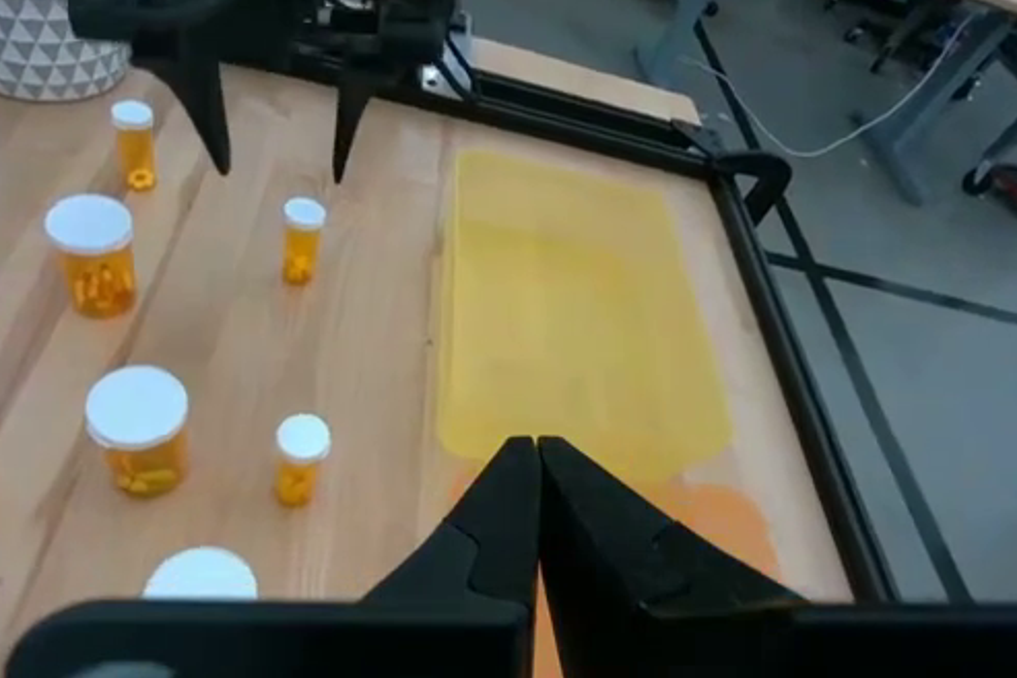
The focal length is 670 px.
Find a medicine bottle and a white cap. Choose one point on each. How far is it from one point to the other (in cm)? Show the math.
Medicine bottle: pixel (89, 221), depth ≈ 38.2 cm
White cap: pixel (137, 409), depth ≈ 32.0 cm
Difference across the image ≈ 11.8 cm
Depth difference = 38.2 - 32.0 = 6.2 cm
Total distance = sqrt(difference across the image^2 + depth difference^2) = sqrt(11.8^2 + 6.2^2) = 13.3 cm
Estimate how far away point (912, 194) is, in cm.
277.1
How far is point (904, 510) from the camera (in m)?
1.670
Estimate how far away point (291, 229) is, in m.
0.442
